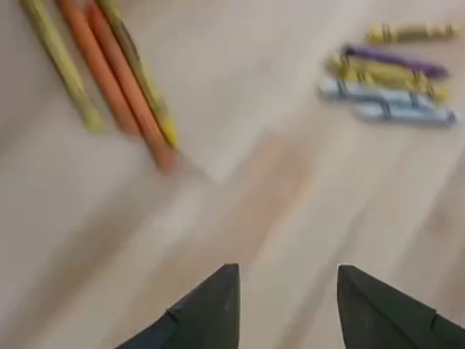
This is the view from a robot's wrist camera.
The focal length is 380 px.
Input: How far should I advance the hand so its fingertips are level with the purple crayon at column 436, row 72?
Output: 20.2 cm
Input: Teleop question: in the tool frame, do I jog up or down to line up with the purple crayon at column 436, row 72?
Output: up
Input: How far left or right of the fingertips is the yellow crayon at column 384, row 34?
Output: right by 7.8 cm
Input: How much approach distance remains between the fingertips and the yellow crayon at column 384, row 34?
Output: 19.1 cm
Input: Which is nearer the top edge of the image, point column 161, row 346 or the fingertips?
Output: the fingertips
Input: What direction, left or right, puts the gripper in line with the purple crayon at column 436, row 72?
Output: right
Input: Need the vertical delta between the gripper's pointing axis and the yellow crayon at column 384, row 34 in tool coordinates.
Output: up by 8.3 cm
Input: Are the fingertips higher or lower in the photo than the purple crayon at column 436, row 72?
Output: lower
